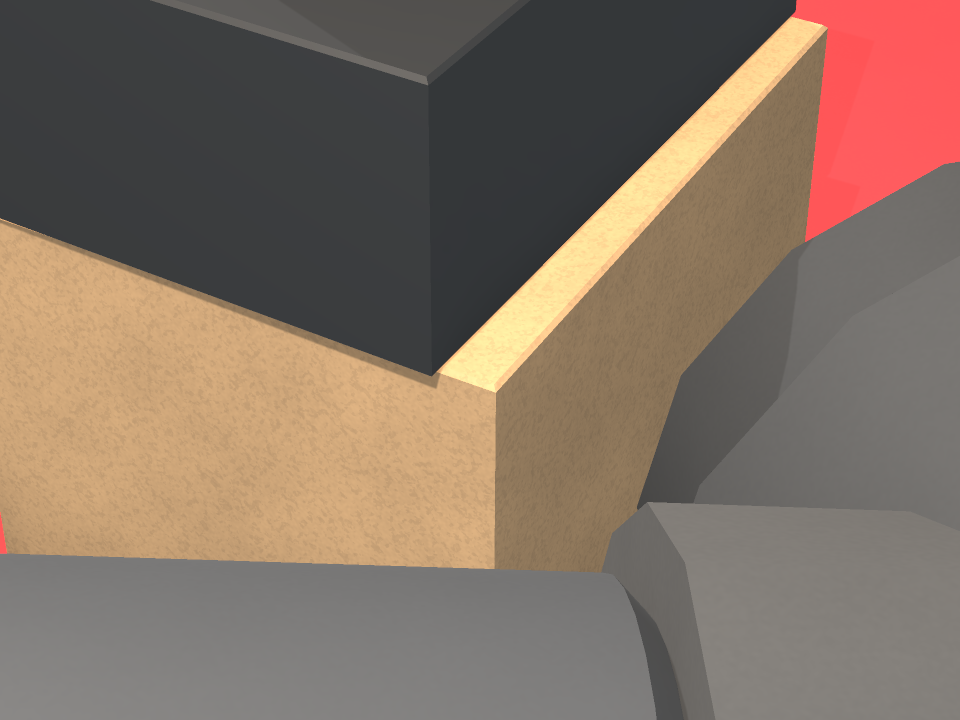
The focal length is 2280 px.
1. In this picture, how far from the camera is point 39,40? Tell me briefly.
It's roughly 36.1cm from the lens.
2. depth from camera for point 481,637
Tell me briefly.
18.5cm or so.
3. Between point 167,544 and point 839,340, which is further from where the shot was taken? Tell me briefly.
Point 167,544 sits farther back.
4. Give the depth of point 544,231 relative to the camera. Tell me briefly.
Looks like 37.6cm.
